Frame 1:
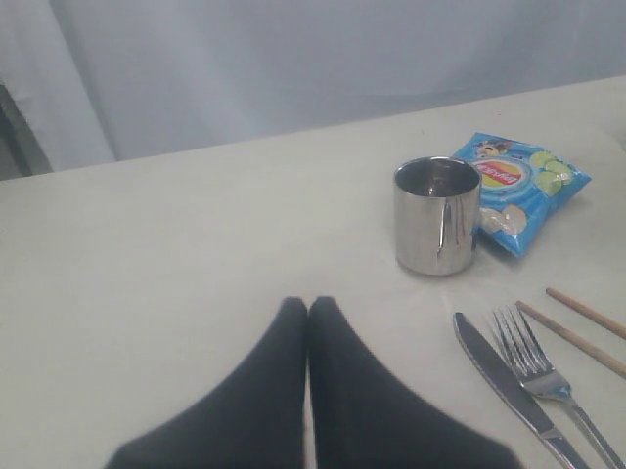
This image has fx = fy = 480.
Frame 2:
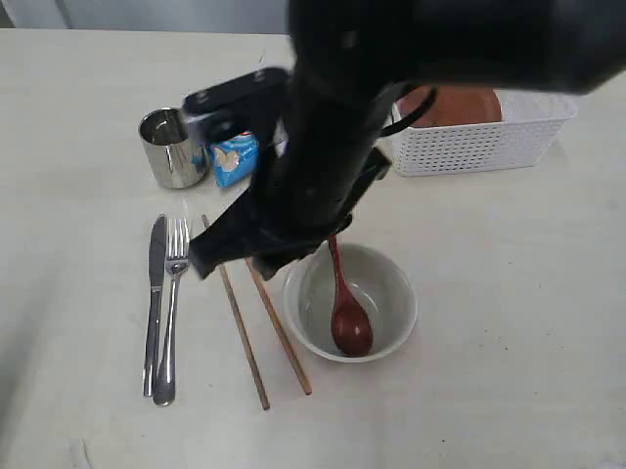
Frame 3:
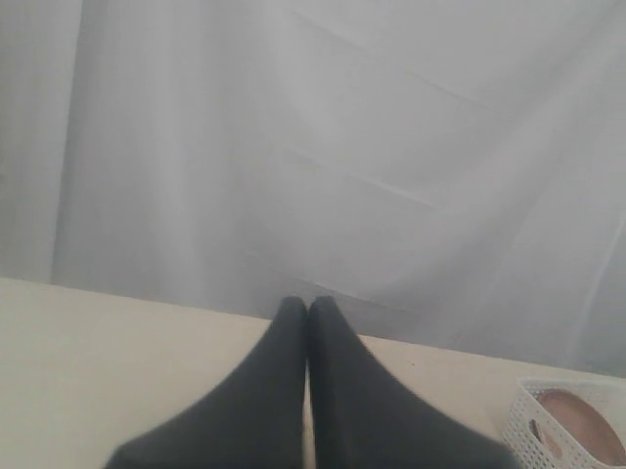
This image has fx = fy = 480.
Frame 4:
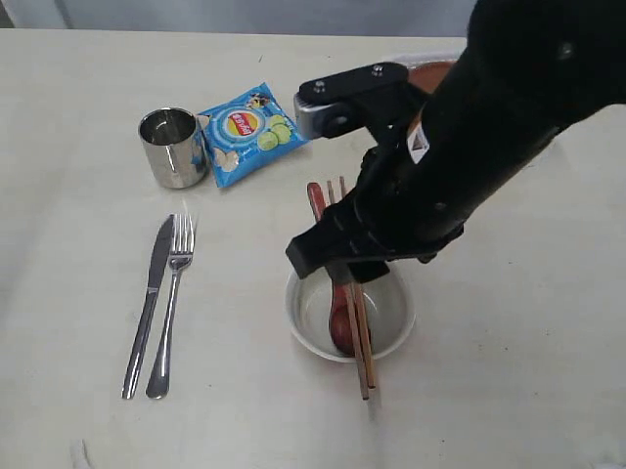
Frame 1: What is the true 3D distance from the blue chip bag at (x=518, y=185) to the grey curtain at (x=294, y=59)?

23.1 inches

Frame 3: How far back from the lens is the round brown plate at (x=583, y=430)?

23.9 inches

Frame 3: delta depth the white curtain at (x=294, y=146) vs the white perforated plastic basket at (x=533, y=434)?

15.7 inches

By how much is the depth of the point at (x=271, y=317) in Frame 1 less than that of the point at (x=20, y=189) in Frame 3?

22.2 inches

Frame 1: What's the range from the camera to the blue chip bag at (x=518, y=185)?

15.9 inches

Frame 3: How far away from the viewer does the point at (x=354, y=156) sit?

39.8 inches

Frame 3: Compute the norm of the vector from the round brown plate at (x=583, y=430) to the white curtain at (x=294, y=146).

26.4 inches

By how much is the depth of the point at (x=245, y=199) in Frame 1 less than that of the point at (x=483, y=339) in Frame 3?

26.0 inches

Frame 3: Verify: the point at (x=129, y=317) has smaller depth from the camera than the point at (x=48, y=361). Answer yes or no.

no

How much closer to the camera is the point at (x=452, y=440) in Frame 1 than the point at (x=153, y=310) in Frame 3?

25.6 inches

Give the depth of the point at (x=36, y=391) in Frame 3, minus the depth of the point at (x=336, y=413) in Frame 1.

17.3 inches

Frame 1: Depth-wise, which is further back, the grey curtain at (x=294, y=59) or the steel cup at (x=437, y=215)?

the grey curtain

